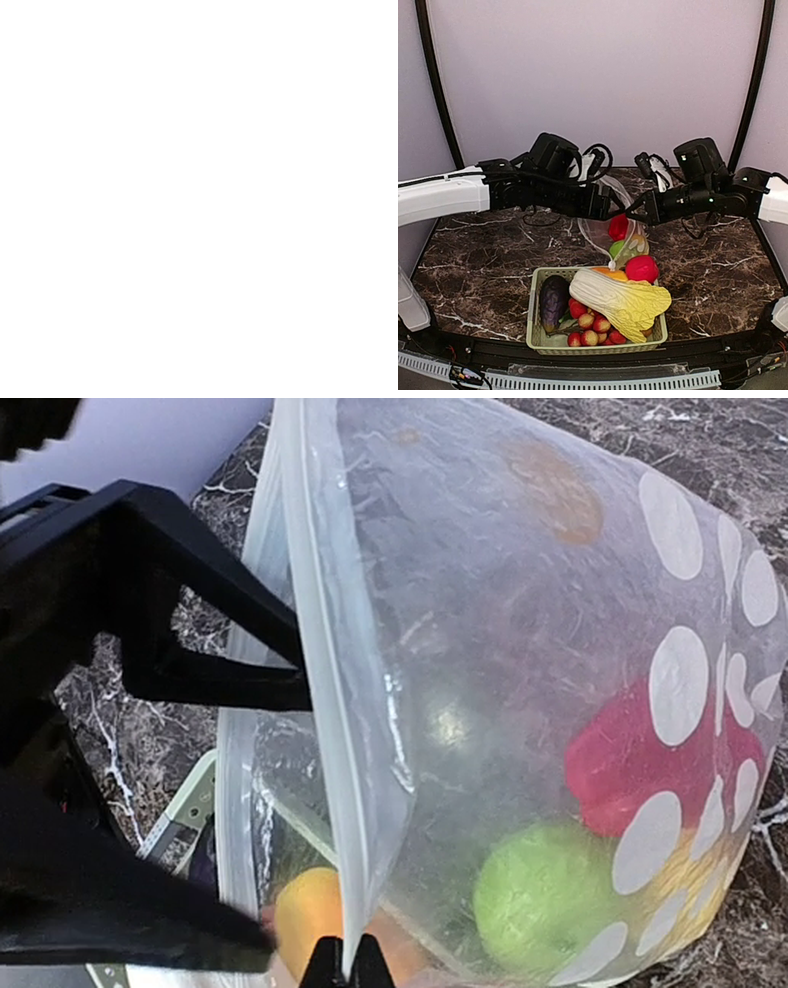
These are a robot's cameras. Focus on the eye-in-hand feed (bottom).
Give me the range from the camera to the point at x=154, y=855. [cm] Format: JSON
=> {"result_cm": 32.4}
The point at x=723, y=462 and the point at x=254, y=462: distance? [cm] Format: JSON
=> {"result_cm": 52.9}
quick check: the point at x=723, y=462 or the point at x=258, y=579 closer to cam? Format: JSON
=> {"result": "point at x=258, y=579"}
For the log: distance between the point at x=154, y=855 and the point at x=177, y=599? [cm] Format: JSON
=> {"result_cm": 25.2}
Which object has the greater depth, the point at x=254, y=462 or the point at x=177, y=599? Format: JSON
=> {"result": "point at x=254, y=462"}
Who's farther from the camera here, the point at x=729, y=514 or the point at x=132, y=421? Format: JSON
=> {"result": "point at x=132, y=421"}
